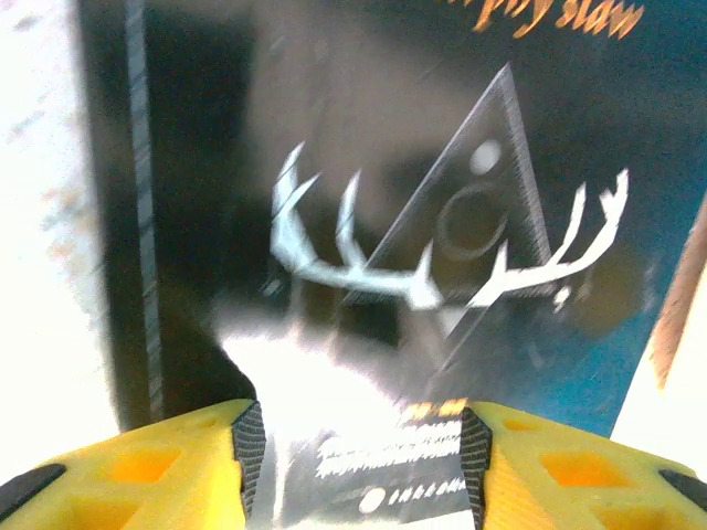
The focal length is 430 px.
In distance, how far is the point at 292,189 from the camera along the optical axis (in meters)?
0.082

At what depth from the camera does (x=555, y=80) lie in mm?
90

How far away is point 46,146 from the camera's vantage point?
0.248ft

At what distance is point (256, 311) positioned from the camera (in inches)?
3.48

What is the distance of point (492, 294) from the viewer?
106mm

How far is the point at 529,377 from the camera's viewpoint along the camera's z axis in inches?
4.78

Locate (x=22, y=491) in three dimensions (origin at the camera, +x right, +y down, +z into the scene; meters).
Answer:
(-0.045, 0.031, 0.057)

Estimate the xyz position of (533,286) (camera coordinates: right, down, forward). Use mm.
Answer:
(46, 6, 111)

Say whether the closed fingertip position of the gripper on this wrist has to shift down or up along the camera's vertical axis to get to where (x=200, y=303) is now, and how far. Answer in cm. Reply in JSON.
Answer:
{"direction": "up", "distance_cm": 2.7}

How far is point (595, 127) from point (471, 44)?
3.9cm

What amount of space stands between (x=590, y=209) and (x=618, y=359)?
57 millimetres

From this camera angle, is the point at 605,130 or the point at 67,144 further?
the point at 605,130

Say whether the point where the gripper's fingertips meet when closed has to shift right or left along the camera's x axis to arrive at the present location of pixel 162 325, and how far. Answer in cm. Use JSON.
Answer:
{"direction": "left", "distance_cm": 4.0}

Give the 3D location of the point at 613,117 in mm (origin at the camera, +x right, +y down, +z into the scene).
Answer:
(61, -34, 100)

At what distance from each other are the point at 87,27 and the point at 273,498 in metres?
0.107

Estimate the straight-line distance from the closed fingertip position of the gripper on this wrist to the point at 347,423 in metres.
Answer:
0.014

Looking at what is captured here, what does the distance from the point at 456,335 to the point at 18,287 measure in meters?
0.095

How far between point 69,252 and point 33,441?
1.78 inches

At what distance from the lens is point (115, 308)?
88 millimetres

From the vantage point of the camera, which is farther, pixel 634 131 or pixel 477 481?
pixel 634 131

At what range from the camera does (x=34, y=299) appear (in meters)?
0.084

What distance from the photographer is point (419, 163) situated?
0.087 metres

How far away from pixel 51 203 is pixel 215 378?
46mm

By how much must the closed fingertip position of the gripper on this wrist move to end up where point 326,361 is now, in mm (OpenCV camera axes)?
(-7, -12, 4)
